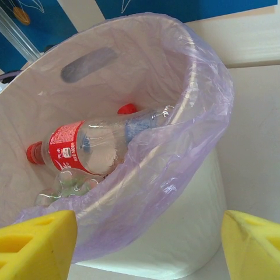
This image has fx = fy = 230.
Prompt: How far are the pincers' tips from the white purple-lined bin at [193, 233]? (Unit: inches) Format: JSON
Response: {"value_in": 6.5}

